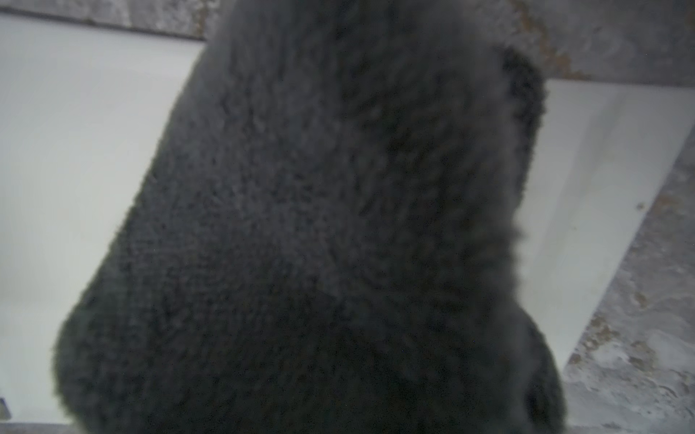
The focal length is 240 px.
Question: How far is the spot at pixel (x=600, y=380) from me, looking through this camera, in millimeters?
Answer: 119 mm.

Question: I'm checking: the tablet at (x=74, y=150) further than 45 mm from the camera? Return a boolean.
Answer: True

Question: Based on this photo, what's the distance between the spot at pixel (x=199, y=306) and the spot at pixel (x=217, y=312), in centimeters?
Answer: 0.5 cm.

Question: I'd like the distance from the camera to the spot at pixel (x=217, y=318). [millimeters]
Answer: 65 mm.

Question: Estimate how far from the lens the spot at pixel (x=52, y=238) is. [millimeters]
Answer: 90 mm.

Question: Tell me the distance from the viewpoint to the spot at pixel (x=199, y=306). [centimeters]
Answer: 6.5 cm.

